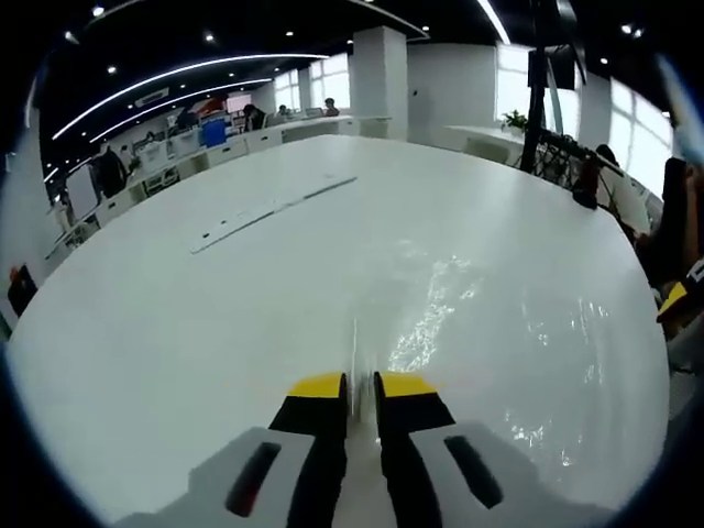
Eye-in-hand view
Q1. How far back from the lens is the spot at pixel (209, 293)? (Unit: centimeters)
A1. It's about 18.4 cm away.

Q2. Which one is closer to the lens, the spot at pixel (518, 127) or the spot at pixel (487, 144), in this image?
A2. The spot at pixel (487, 144).

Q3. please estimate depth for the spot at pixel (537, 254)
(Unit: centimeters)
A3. Close to 21.5 cm.

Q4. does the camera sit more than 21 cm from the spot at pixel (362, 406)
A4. No

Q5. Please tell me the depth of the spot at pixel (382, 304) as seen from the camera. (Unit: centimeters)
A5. It's about 17.3 cm away.

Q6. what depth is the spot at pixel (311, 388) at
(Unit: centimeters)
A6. 8.6 cm from the camera.

